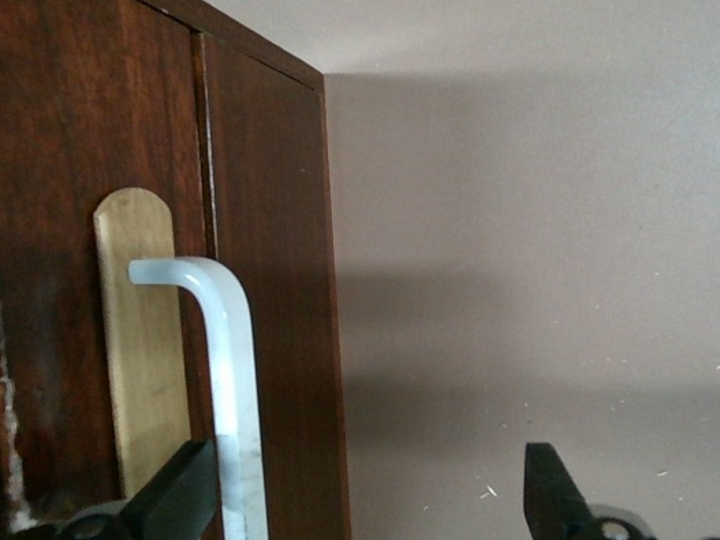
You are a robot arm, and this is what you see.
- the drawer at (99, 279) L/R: left
